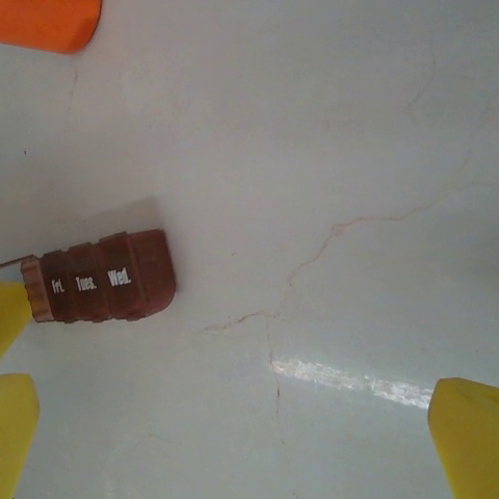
(1) Guess how far the orange bottle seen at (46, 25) is from the lens. Give it in mm. Format: JSON
Solution: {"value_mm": 182}
(2) Does the end effector need a leftward or rightward shift to align with the orange bottle? Format: JSON
Solution: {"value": "left"}
(3) In the end effector frame, what up/down move lines me up with the orange bottle? Give it in mm. Format: JSON Use signs: + is down.
Solution: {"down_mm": -80}
